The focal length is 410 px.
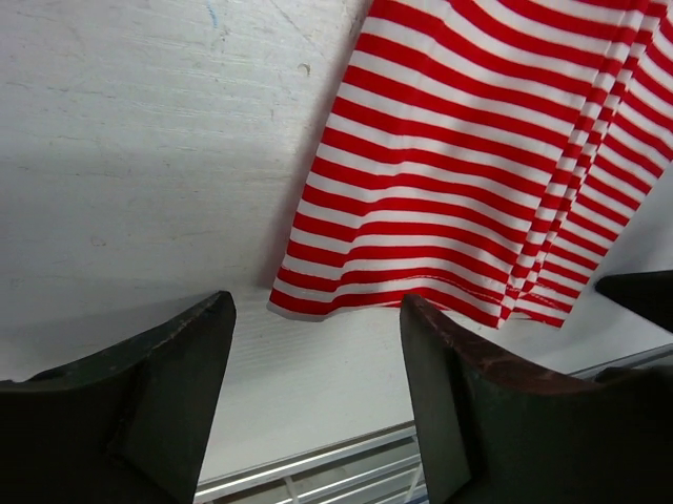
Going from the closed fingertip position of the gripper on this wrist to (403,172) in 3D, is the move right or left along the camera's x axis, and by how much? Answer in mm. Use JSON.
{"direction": "right", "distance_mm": 31}

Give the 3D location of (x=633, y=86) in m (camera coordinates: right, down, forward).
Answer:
(0.126, -0.070, 0.168)

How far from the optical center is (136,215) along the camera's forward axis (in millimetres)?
120

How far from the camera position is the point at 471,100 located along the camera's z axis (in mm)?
138

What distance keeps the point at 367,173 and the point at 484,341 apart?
0.063 metres

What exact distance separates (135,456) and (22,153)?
0.255 ft

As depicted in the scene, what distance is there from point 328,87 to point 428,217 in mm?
62

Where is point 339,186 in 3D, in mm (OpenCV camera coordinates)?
(3, -22, 132)

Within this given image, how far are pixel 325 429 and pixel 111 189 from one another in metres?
0.165

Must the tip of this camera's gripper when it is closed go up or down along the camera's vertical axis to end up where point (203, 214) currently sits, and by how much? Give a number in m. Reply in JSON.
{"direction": "up", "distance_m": 0.030}

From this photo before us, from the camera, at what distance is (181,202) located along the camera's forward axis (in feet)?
0.407

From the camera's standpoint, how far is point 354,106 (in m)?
0.124

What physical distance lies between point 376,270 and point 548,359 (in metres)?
0.209

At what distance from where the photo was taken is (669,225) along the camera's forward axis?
26.9 cm

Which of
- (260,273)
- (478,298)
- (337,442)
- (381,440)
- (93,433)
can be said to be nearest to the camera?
(93,433)

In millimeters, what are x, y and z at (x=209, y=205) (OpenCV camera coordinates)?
(-37, -16, 128)

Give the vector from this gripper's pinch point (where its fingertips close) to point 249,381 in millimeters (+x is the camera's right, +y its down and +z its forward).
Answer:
(-28, 37, 27)

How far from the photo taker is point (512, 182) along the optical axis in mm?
152

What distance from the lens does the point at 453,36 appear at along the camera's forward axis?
0.408 feet

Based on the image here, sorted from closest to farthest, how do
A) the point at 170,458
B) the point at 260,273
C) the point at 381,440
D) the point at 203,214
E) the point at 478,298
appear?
the point at 170,458
the point at 203,214
the point at 260,273
the point at 478,298
the point at 381,440

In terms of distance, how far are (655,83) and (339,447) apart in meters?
0.237

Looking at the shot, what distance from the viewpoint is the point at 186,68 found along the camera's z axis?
106 mm

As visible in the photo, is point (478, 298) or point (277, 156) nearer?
point (277, 156)

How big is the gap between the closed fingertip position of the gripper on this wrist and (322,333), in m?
0.035

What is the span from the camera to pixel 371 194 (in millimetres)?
137

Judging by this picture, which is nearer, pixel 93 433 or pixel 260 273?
pixel 93 433
